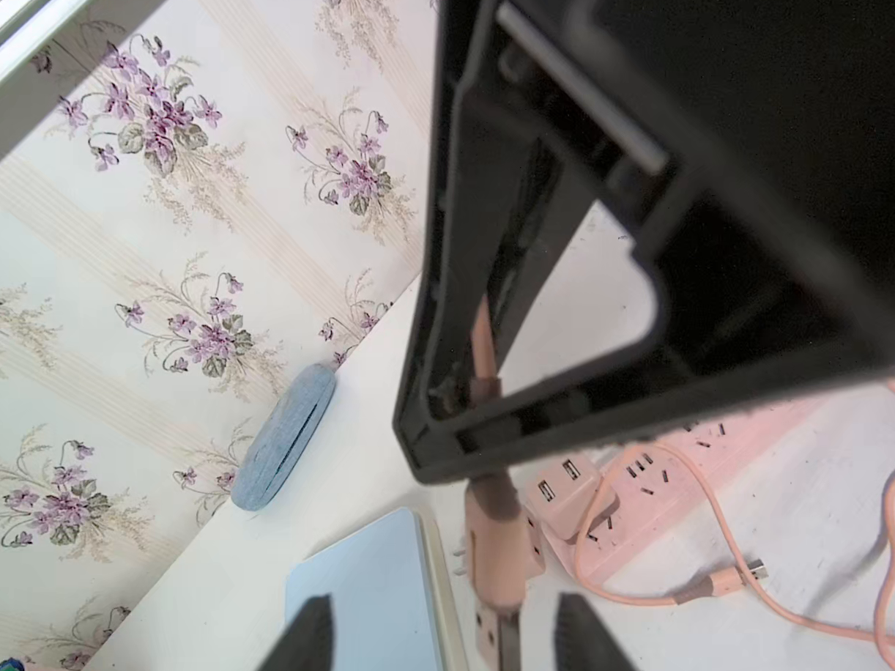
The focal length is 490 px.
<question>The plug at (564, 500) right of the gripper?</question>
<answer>yes</answer>
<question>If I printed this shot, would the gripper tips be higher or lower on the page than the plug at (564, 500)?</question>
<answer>lower</answer>
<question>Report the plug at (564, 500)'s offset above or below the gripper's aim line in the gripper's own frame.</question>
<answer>down 107 mm</answer>
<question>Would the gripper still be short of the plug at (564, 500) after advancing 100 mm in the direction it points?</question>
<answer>yes</answer>
